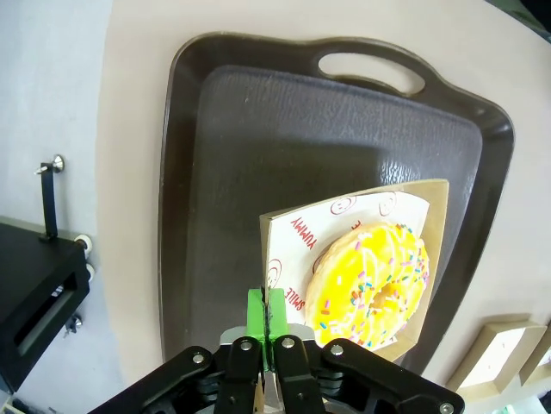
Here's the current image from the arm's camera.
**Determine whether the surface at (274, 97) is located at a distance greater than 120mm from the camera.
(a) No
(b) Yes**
(b)

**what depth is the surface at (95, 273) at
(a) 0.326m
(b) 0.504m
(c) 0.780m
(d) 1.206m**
(d)

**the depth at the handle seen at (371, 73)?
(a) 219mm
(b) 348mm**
(a)

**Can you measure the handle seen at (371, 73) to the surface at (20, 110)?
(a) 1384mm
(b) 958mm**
(a)

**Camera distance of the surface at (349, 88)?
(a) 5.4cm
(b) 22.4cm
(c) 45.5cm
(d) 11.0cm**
(b)

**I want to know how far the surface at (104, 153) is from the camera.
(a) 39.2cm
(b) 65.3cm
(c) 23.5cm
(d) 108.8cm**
(c)

